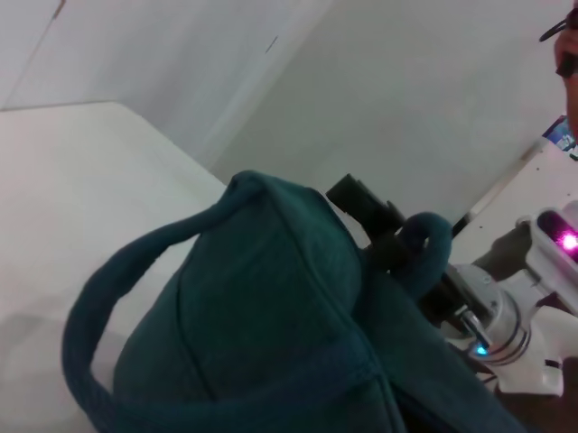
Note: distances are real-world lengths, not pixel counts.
(1) Could you work out the distance between the point at (528, 199) and the point at (487, 73)?
Solution: Around 0.39 m.
(2) From this vantage point, how far off is the point at (428, 118)?
Solution: Around 1.41 m.
(3) Estimate the distance between the camera and the point at (528, 199).
Solution: Around 1.54 m.
(4) distance from camera to the point at (299, 142)?
Solution: Around 1.47 m.
(5) Who's farther from the camera here, the point at (92, 124) or the point at (435, 133)?
Solution: The point at (435, 133).
(6) Camera-to-point at (503, 153) range?
Solution: Around 1.43 m.
(7) How far from the camera would you say the point at (487, 73) is?
Solution: Around 1.37 m.
(8) What's the length of the vector from the point at (299, 142) to the point at (435, 133)?
Solution: Around 0.35 m.
